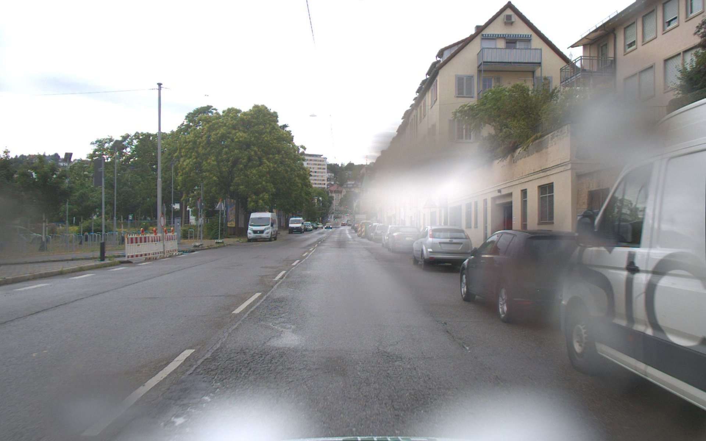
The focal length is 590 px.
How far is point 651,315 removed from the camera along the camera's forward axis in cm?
504

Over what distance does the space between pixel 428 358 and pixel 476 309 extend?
4.03 metres

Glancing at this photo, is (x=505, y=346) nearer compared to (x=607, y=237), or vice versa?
(x=607, y=237)

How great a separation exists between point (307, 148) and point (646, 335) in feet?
181

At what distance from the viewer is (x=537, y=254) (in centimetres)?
905

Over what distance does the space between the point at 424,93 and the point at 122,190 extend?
87.8 feet

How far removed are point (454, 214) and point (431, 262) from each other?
2138cm

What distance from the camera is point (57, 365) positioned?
6.41m

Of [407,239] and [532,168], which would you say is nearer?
[532,168]

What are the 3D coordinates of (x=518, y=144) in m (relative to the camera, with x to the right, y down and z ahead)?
(6.76, -2.94, 25.19)

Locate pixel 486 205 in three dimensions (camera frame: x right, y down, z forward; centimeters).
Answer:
(673, -58, 3128)

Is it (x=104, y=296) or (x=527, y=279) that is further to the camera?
(x=104, y=296)

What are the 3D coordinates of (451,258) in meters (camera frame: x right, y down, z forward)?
(3.13, 1.33, 20.11)

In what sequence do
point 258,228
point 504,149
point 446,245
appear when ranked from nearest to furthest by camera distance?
point 446,245 → point 504,149 → point 258,228

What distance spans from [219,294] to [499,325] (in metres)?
6.31

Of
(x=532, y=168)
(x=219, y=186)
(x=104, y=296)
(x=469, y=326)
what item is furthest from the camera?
(x=219, y=186)

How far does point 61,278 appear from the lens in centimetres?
1696

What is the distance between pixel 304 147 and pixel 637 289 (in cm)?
5496

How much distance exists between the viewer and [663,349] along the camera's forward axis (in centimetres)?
480

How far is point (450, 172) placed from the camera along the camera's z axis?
136ft

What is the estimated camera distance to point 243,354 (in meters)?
7.14

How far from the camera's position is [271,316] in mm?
9755

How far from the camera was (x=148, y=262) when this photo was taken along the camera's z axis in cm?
2365
